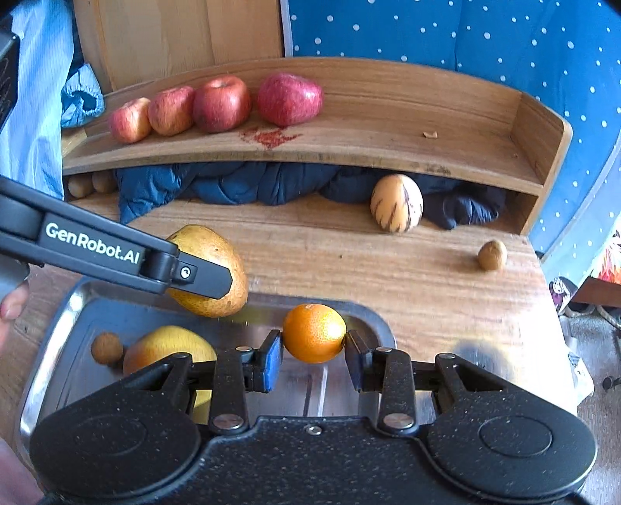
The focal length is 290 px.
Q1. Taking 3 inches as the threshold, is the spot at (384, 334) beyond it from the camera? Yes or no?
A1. Yes

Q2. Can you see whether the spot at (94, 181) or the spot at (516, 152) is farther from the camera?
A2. The spot at (94, 181)

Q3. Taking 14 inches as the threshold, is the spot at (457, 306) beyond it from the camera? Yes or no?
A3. No

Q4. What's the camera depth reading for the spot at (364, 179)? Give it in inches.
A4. 10.8 inches

